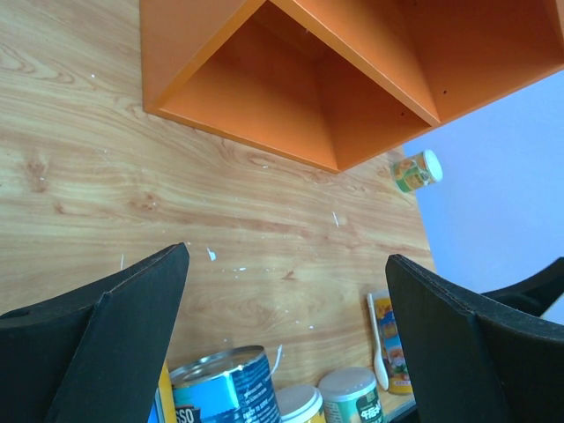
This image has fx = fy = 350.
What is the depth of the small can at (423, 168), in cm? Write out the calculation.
Real size ≈ 10.3 cm
Endpoints: (395, 181), (439, 162)
Size in the image = sqrt((439 - 395)^2 + (181 - 162)^2) = 48 px
Depth = focal length * real size / size in the image = 350 * 10.3 / 48 = 75.1 cm
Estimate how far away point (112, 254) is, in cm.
28.7
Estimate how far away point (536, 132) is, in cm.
75.2
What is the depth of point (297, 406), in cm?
30.8
